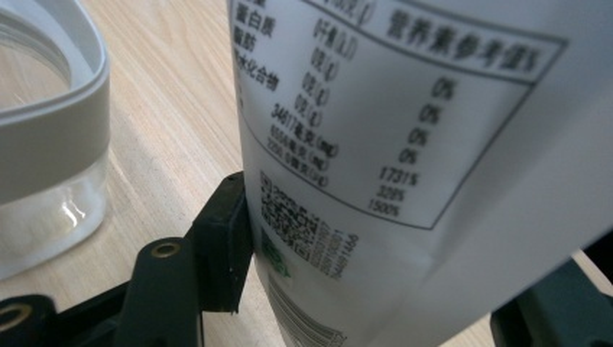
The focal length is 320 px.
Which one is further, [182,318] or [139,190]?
[139,190]

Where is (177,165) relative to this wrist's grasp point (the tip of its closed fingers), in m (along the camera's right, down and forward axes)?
(-0.090, -0.011, 0.086)

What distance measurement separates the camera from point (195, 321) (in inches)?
2.10

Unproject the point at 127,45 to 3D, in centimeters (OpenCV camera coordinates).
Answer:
(-13.1, -9.4, 22.9)

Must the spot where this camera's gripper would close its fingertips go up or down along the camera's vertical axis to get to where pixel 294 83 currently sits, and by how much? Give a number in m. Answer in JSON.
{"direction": "up", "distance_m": 0.020}

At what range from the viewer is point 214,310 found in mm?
78

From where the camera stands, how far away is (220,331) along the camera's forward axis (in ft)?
0.530

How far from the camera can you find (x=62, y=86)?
0.619 feet

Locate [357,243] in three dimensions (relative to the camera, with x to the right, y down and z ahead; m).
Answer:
(0.010, 0.013, 0.058)

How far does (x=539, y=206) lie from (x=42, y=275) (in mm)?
182

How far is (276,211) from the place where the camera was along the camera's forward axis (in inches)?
2.62

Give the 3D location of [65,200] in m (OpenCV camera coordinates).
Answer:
(-0.118, 0.013, 0.154)

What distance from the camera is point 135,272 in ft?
0.209

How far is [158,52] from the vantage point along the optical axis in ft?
0.787

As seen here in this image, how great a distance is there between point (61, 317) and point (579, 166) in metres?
0.090

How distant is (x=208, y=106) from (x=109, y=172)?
0.087 metres

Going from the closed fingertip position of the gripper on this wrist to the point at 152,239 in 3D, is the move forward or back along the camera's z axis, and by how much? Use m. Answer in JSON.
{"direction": "forward", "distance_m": 0.056}

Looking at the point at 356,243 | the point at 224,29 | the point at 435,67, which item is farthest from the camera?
the point at 224,29

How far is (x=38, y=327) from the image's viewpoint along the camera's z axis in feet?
0.179

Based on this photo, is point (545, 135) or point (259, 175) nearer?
point (545, 135)

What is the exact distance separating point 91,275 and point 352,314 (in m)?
0.135

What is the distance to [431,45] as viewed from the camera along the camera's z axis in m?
0.036

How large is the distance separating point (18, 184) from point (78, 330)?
0.170ft

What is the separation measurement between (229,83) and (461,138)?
0.245m

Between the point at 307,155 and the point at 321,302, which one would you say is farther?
the point at 321,302

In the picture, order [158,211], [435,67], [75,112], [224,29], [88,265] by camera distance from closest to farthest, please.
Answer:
[435,67] < [75,112] < [88,265] < [158,211] < [224,29]

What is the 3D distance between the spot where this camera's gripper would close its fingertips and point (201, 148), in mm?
131
